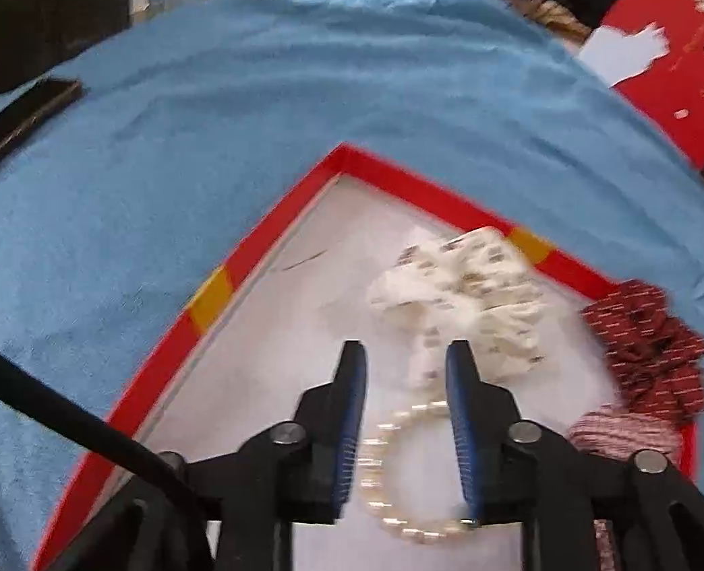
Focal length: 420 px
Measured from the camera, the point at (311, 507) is 0.069 meters away.
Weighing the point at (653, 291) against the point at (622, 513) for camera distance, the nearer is the point at (622, 513).
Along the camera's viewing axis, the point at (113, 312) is 0.168 meters out.
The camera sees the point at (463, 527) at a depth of 0.142 meters.
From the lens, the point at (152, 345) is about 0.166 meters away.
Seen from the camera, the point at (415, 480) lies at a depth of 0.151 meters.
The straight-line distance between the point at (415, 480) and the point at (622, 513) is 0.102 meters.
